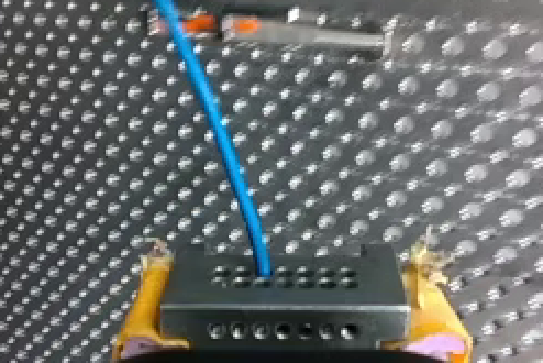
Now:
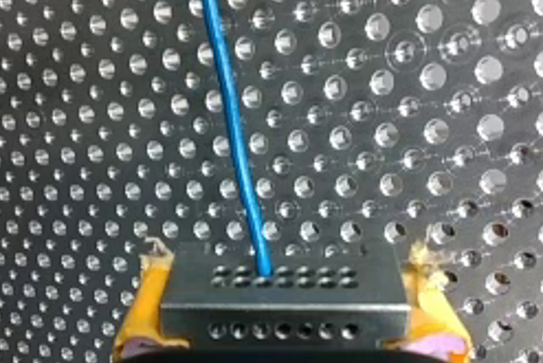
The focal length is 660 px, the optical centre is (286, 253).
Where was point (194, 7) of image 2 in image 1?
hidden
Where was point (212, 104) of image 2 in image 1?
hidden
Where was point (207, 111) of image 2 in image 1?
hidden
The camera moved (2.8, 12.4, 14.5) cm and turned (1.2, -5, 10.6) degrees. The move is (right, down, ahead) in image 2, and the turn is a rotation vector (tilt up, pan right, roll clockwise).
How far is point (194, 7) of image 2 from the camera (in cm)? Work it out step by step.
In image 1: hidden, so can't triangulate
Depth ≈ 28.4 cm
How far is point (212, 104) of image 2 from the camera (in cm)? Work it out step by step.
In image 1: hidden, so can't triangulate
Depth ≈ 29.8 cm
